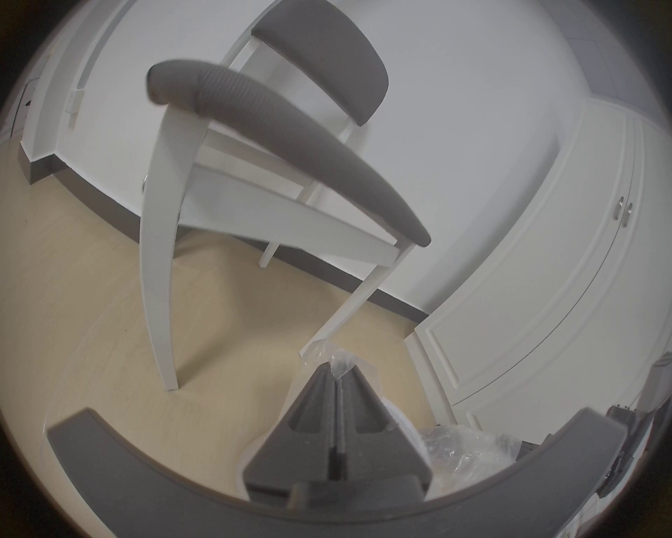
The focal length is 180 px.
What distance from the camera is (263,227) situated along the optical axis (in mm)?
132

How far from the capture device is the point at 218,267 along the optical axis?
1.712 feet

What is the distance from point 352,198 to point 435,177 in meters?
0.727

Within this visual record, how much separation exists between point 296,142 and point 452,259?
104.5 cm

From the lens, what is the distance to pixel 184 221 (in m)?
0.094

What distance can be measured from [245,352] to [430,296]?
3.368ft

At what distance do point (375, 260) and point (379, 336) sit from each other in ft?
1.992

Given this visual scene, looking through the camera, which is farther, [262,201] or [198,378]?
[198,378]

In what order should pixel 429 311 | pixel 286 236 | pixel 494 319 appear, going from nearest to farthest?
pixel 286 236
pixel 494 319
pixel 429 311

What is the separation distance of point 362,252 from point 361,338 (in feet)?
1.775

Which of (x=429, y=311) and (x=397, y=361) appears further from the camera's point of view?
(x=429, y=311)

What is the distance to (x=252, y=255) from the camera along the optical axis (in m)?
0.677

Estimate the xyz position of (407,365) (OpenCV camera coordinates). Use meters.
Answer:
(0.324, 0.431, 0.718)

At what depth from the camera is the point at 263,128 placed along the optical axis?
0.067 meters

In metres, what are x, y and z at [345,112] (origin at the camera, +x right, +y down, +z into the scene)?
(0.029, -0.433, 0.404)

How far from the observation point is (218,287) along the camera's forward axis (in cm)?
47.2

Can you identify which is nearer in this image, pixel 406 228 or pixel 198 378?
pixel 406 228

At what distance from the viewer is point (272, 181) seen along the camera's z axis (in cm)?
59.9

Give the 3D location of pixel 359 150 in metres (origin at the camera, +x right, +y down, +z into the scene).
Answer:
(0.088, -0.424, 0.576)

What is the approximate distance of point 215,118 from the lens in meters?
0.058

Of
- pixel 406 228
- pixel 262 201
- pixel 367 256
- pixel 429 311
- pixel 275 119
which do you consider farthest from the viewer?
pixel 429 311

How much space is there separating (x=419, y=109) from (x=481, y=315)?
81.0 centimetres

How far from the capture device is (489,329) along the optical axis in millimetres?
516
